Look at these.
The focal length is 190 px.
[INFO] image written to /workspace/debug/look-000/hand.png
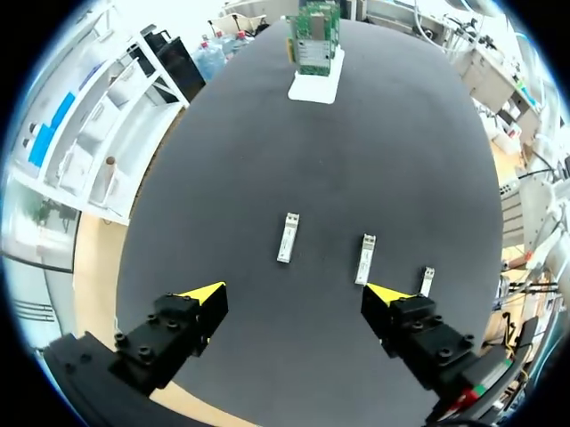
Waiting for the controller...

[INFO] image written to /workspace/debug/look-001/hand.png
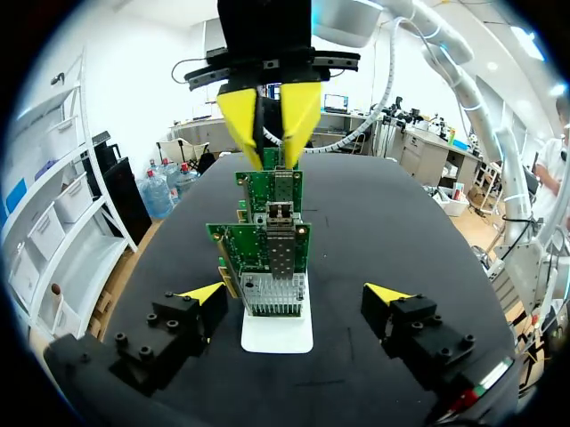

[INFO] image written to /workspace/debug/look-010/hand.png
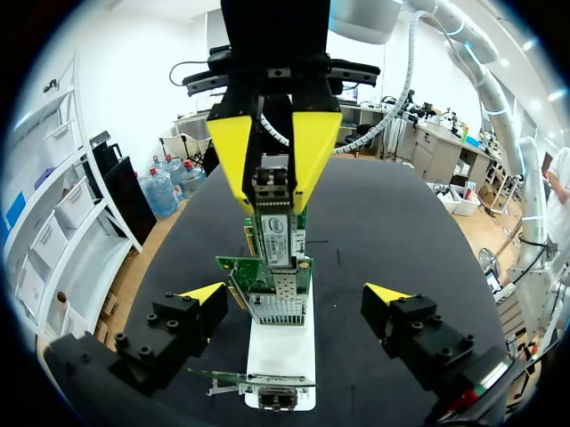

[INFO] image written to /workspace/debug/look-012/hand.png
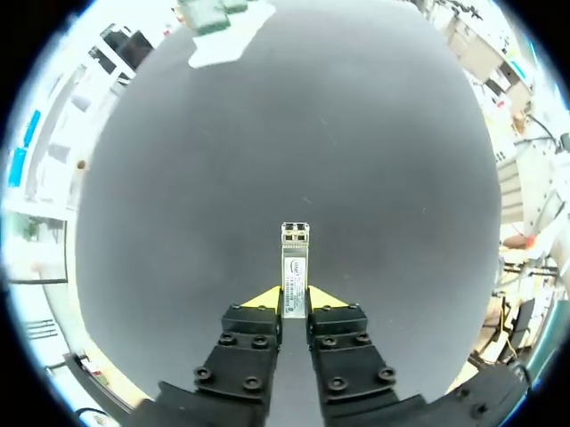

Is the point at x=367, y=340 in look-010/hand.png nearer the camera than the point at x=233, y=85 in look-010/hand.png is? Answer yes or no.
No.
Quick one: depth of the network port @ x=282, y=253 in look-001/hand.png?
Estimated at 113 millimeters.
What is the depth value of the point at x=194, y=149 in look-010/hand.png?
About 1786 millimeters from the camera.
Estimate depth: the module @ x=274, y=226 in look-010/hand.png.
That's 91 millimeters.
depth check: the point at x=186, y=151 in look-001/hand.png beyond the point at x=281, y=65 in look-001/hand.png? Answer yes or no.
Yes.
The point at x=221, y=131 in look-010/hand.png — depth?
Its depth is about 100 millimeters.
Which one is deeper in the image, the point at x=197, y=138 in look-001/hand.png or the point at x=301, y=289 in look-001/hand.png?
It would be the point at x=197, y=138 in look-001/hand.png.
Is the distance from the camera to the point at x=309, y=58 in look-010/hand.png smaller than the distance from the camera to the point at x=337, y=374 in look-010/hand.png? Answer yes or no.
Yes.
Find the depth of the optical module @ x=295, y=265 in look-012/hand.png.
The camera is 99 millimeters from the optical module @ x=295, y=265 in look-012/hand.png.
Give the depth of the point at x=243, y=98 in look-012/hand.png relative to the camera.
158 millimeters, roughly.
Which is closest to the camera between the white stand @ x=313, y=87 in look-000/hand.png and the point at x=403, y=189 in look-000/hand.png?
That's the point at x=403, y=189 in look-000/hand.png.
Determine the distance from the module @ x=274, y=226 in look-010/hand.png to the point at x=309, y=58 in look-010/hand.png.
Close to 116 millimeters.
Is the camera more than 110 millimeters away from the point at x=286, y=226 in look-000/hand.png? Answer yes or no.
Yes.
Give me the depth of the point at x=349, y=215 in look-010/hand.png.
Looks like 377 millimeters.
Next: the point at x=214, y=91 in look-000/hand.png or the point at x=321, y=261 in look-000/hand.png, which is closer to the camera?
The point at x=321, y=261 in look-000/hand.png, it seems.
